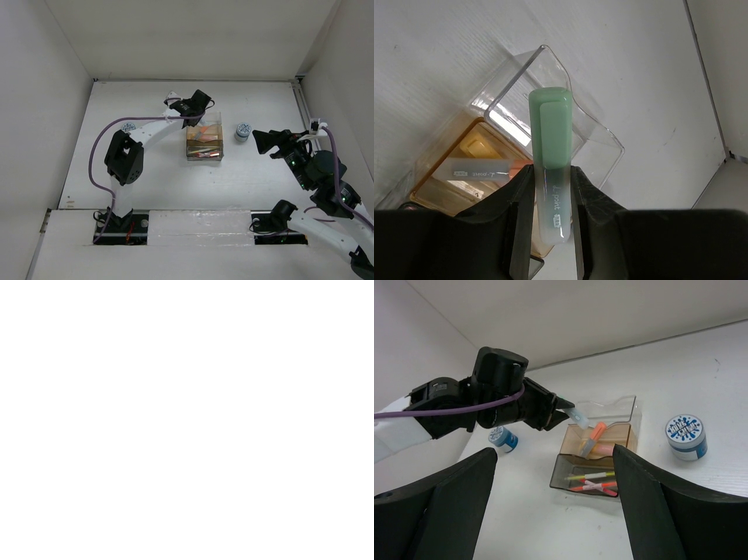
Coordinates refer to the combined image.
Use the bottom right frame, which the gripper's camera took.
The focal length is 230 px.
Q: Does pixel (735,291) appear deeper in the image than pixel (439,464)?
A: no
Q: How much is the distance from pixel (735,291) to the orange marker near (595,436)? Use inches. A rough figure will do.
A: 19 in
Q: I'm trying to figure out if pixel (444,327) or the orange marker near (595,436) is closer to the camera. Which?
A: the orange marker near (595,436)
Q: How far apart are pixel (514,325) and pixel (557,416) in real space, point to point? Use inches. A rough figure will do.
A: 21 in
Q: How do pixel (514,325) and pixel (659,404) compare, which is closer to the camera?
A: pixel (659,404)
